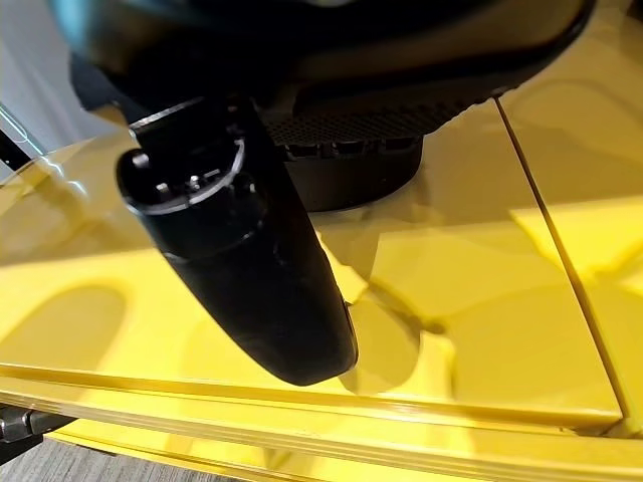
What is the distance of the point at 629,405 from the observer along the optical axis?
0.088 m

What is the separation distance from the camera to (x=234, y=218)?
52mm

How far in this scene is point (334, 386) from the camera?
110 millimetres

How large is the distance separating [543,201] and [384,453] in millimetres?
128

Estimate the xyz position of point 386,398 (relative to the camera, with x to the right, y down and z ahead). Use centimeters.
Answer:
(2.2, 5.0, 10.3)

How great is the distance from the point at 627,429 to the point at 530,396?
26 mm

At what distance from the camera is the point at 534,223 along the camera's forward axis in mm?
134

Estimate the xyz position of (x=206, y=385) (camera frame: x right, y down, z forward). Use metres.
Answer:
(-0.048, 0.056, 0.126)

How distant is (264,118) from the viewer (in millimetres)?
60

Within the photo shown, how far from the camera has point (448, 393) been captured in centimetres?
9.9

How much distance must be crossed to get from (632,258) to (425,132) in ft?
0.350

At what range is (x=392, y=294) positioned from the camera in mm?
129

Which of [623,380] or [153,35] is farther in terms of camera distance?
[623,380]

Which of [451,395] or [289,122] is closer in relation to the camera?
[289,122]

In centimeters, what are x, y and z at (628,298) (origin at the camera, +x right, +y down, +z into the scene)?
(10.7, 1.7, 10.5)

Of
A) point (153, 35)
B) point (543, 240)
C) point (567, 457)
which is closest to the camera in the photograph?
point (153, 35)

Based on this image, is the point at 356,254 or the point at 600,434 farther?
the point at 356,254

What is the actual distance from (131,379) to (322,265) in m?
0.129

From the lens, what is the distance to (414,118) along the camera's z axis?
0.063 meters

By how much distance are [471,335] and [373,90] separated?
93 mm

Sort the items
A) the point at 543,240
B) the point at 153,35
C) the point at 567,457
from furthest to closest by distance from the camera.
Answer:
the point at 543,240, the point at 567,457, the point at 153,35

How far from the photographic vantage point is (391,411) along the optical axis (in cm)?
10.2

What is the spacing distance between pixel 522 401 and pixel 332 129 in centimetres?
9.9
